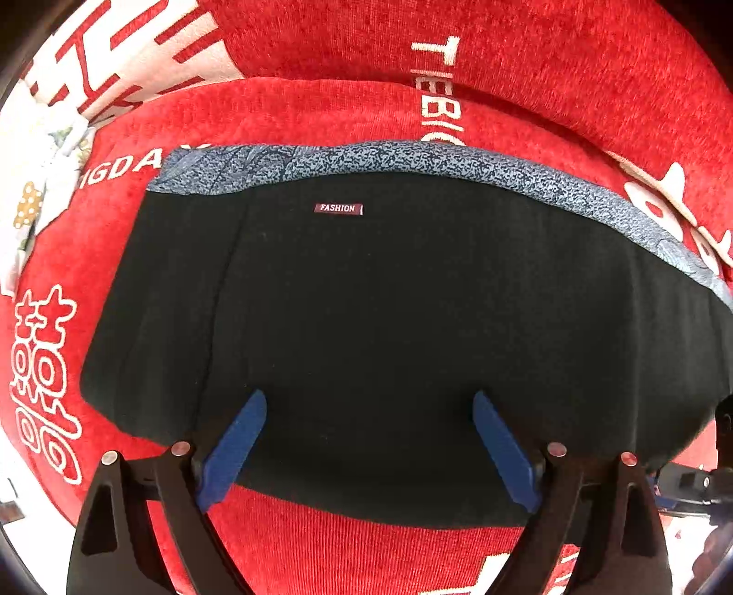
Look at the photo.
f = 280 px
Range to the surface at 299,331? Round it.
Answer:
0.13 metres
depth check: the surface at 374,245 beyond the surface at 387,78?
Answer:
no
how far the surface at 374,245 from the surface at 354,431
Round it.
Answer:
0.09 metres
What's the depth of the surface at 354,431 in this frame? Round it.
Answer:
0.12 metres
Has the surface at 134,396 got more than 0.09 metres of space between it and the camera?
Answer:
yes
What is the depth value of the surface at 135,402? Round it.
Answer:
0.12 metres
